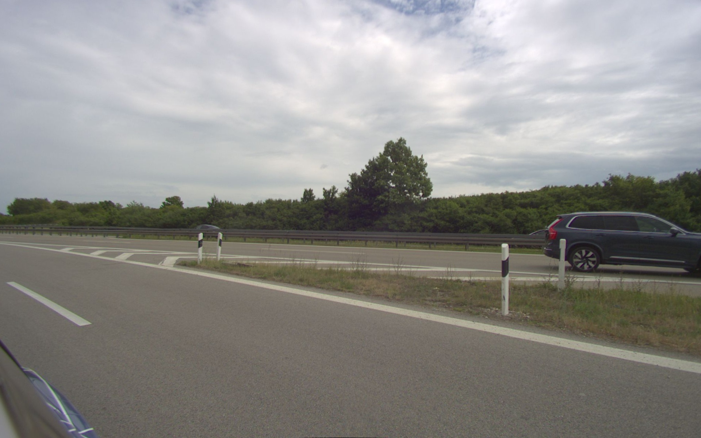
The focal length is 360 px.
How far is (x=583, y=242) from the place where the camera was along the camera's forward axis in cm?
1071

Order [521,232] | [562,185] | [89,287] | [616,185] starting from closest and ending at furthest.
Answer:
1. [89,287]
2. [521,232]
3. [616,185]
4. [562,185]

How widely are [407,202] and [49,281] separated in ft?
127

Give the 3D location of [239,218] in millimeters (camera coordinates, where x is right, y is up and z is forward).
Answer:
(-16024, -172, 55122)

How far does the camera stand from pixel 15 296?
7454 mm

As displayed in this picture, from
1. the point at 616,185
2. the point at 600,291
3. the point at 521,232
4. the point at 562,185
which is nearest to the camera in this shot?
the point at 600,291

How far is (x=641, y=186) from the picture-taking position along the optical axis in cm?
3491

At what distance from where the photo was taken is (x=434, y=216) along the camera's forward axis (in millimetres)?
39984

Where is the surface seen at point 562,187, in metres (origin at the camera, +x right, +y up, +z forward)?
(23.84, 3.28, 40.00)

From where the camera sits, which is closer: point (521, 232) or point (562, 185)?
point (521, 232)

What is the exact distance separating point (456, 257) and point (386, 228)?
27342mm

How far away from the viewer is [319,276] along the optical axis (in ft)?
30.5

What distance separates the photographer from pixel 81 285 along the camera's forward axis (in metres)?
8.79

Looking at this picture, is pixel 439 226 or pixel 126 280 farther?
pixel 439 226

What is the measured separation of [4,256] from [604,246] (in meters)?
23.5

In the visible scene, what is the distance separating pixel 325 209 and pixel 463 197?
17785 millimetres

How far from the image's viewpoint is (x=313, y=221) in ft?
156

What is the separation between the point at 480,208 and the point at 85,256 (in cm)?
3375

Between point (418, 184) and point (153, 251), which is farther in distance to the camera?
point (418, 184)

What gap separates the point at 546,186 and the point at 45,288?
4298cm

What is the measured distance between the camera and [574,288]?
7.16 meters

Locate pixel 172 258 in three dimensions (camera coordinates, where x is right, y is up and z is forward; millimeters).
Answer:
(-7007, -1601, 14762)

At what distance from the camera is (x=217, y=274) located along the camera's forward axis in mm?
10067
